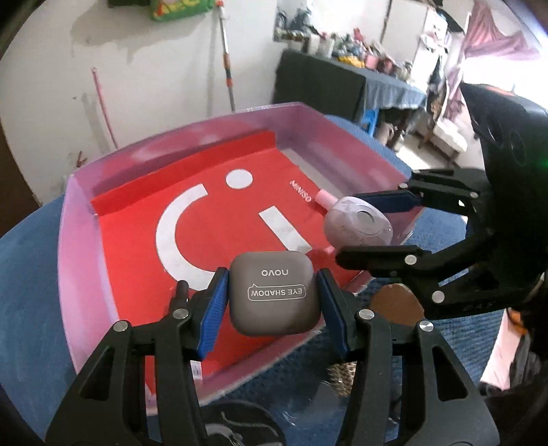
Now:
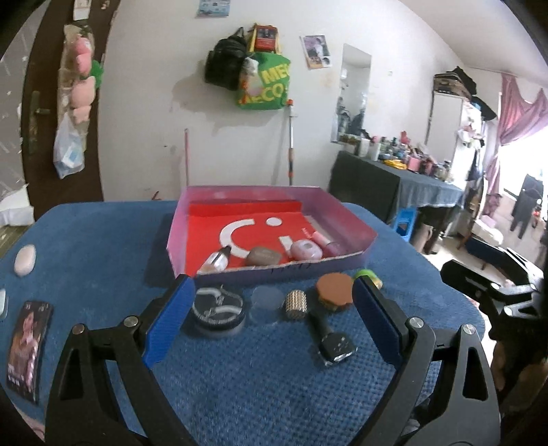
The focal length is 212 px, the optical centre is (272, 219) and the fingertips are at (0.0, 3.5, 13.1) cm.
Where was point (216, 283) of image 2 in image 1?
[213, 413]
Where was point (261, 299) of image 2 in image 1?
[307, 408]
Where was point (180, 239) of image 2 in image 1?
[90, 287]
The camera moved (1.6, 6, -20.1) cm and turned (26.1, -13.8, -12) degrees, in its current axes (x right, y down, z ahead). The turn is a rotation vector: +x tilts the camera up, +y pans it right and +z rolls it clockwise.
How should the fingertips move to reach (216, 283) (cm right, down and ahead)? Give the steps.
In image 1: (213, 413)
Lens distortion: too large to triangulate
Estimated depth ≈ 23.8 cm
Right of the camera ≈ -6.6 cm
Down from the camera ≈ 7.7 cm
From the fingertips = (right, down, depth) − fingertips = (-6.6, 7.7, 23.8) − (0.0, 3.5, 13.1) = (-6.6, 4.2, 10.7) cm
Between the fingers? no
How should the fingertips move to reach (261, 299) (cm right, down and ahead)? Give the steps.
In image 1: (307, 408)
Lens distortion: too large to triangulate
Estimated depth ≈ 22.3 cm
Right of the camera ≈ -1.1 cm
Down from the camera ≈ 8.9 cm
From the fingertips = (right, down, depth) − fingertips = (-1.1, 8.9, 22.3) − (0.0, 3.5, 13.1) = (-1.1, 5.4, 9.2) cm
Between the fingers? no
